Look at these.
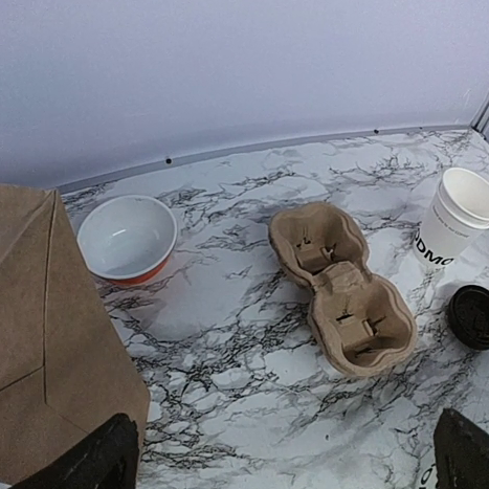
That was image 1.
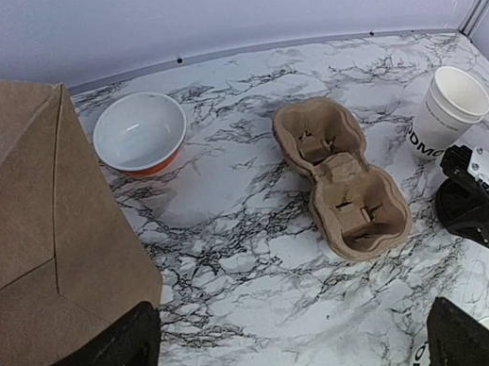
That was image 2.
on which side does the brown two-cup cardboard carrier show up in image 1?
right
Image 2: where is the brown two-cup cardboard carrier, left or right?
right
